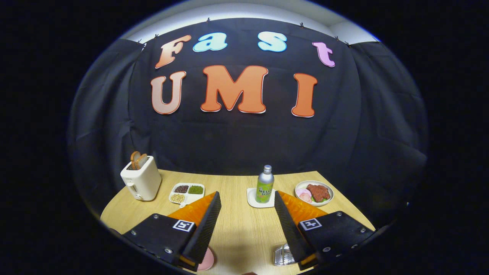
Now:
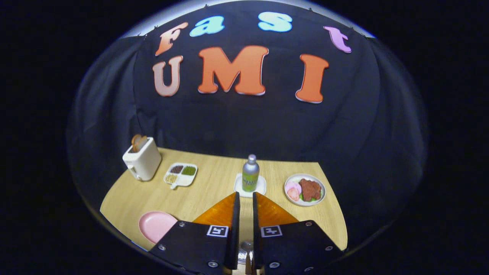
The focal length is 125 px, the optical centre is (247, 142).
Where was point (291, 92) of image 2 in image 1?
[288, 109]
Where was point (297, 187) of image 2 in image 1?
[307, 192]
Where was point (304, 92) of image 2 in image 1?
[298, 108]
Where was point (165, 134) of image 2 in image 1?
[159, 156]
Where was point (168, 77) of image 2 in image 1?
[168, 93]
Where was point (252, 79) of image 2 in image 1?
[254, 98]
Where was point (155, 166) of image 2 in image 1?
[156, 186]
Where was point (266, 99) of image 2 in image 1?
[266, 116]
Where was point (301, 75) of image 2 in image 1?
[296, 92]
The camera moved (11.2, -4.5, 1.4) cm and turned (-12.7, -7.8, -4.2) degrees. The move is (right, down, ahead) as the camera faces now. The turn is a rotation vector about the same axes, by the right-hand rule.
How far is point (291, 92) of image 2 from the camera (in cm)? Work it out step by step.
In image 1: (288, 109)
Lens distortion: too large to triangulate
Depth by eye ≈ 53.0 cm
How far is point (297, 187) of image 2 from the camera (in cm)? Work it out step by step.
In image 1: (307, 192)
Lens distortion: too large to triangulate
Depth by eye ≈ 47.3 cm
